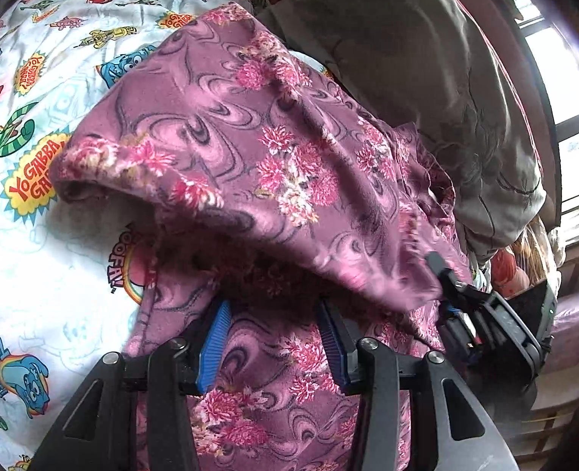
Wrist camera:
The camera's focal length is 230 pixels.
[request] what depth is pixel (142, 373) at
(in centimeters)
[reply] 5.8 centimetres
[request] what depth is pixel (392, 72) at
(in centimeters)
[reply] 20.2 centimetres
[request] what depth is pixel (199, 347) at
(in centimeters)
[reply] 7.0 centimetres
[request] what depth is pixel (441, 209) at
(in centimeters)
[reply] 26.8 centimetres
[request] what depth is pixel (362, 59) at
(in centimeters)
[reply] 20.3 centimetres
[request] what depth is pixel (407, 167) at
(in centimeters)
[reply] 25.1 centimetres
